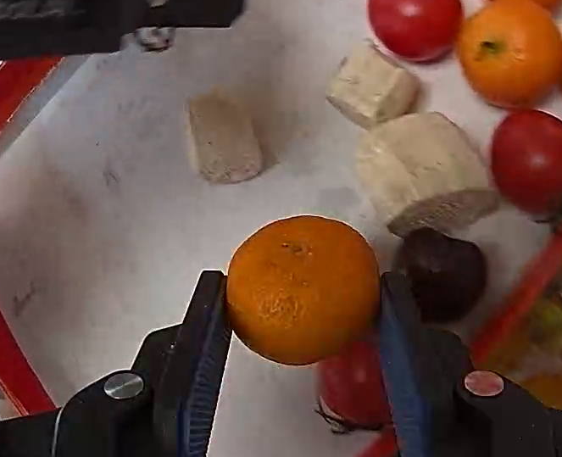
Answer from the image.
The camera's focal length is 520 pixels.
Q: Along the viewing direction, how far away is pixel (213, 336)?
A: 10.3 cm.
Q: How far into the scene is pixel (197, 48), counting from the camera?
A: 20.3 cm.
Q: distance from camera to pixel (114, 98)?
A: 20.9 cm.
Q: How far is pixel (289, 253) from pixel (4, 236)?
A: 15.8 cm.
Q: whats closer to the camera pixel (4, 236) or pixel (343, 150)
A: Pixel (343, 150).
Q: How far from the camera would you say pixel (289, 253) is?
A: 11.1 cm.
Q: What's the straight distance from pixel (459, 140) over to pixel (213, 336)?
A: 8.7 cm.
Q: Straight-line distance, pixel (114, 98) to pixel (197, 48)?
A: 4.2 cm.
